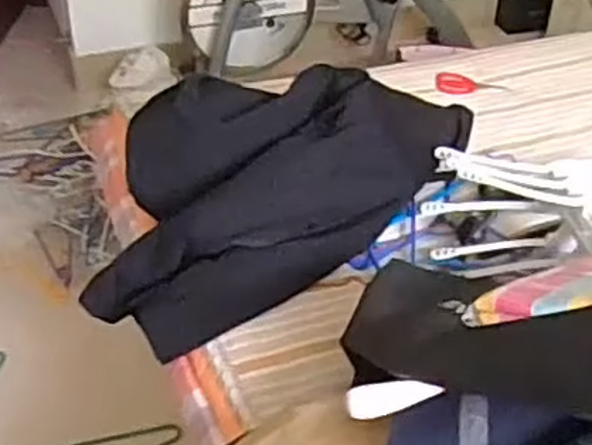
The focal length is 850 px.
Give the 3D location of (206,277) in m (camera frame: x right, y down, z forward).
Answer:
(-0.139, 0.084, 1.308)

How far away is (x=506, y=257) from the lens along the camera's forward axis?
1.451 metres

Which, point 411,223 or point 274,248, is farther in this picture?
point 411,223

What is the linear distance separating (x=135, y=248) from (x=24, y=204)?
103.0cm

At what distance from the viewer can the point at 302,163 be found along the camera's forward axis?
1.339 meters

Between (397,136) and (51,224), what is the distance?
1069 mm

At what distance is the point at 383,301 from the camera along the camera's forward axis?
3.648 ft

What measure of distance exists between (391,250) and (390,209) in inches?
3.83

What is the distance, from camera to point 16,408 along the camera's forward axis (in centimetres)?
177.0

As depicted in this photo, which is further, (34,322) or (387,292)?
(34,322)

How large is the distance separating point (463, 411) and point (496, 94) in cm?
117.8

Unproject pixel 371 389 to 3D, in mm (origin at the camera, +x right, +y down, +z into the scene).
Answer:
(80, 177, 912)

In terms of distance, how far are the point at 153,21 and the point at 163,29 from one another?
0.042 metres

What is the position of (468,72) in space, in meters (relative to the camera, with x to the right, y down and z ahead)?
(0.400, -0.348, 1.982)

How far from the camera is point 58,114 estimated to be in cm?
265.6

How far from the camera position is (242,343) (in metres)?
1.249

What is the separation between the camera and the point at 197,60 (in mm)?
2705

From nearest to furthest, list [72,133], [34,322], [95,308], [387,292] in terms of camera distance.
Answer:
[387,292] < [95,308] < [34,322] < [72,133]

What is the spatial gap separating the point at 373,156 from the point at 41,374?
2.889 feet

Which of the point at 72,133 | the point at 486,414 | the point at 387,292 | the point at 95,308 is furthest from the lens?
the point at 72,133

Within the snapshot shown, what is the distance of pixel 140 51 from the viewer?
9.133 feet

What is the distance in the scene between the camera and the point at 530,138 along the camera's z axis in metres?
1.815

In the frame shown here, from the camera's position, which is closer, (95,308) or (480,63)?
(95,308)
